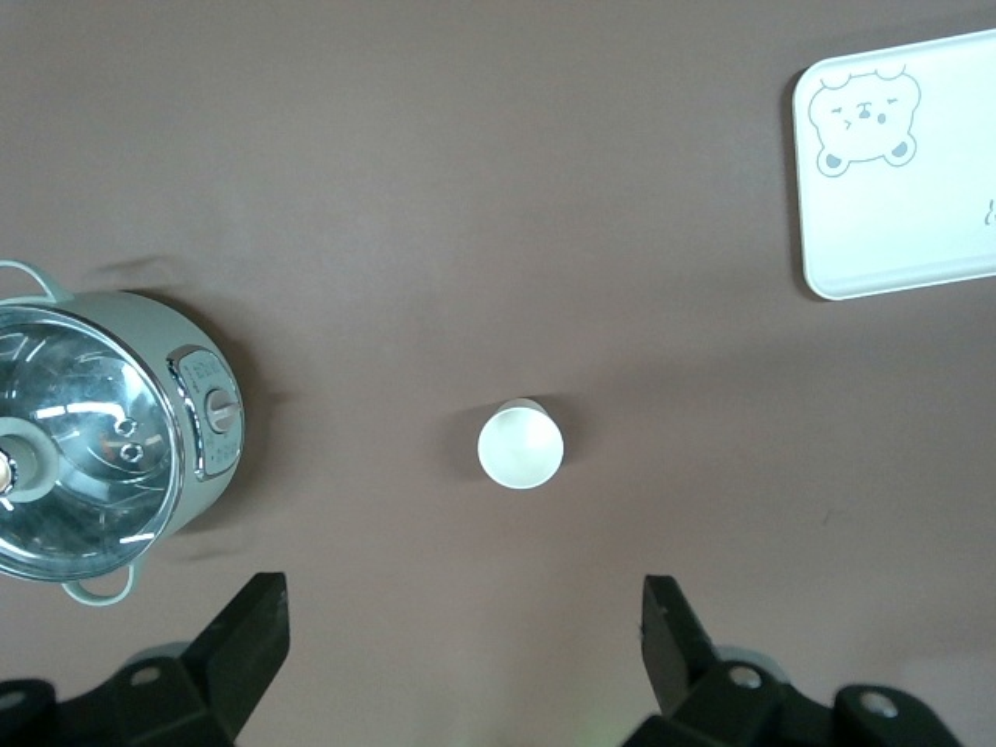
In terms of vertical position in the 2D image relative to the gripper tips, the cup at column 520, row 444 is further up.
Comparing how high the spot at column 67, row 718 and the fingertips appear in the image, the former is lower.
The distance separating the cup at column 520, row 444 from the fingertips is 37 cm.
